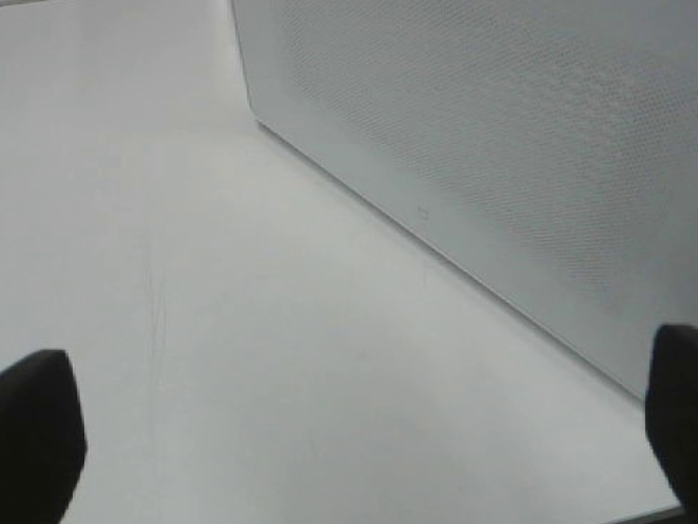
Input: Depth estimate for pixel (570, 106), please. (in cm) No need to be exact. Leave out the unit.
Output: 29
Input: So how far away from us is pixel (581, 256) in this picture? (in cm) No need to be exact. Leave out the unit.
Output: 35
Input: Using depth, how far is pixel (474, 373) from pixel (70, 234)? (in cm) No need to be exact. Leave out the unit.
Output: 28
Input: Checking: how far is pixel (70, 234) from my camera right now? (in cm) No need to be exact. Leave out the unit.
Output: 48
